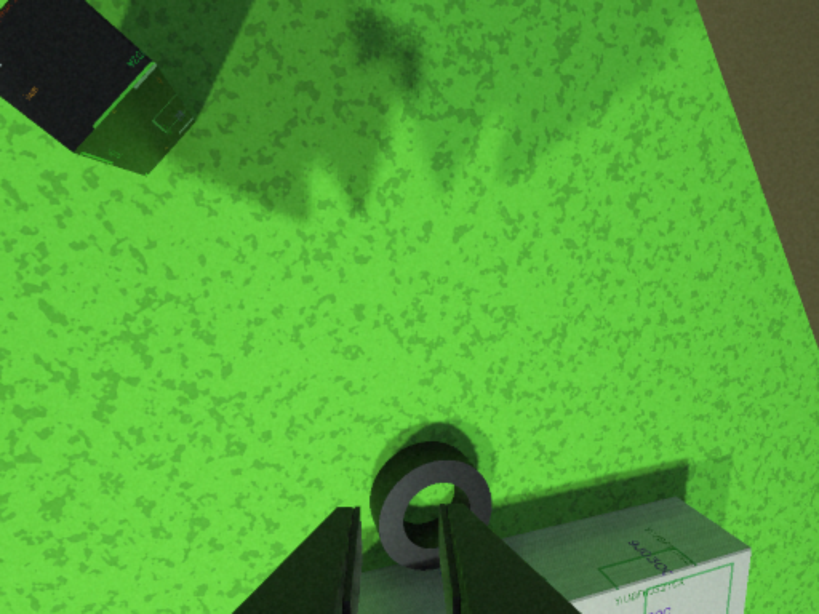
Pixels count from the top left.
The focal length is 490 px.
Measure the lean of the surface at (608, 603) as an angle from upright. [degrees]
90

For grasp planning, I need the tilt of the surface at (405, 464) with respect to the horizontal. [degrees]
89

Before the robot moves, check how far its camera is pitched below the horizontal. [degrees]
70

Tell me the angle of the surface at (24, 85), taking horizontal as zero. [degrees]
0

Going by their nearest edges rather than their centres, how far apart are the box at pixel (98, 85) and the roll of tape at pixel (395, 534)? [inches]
6.1

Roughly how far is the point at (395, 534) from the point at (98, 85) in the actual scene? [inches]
7.6

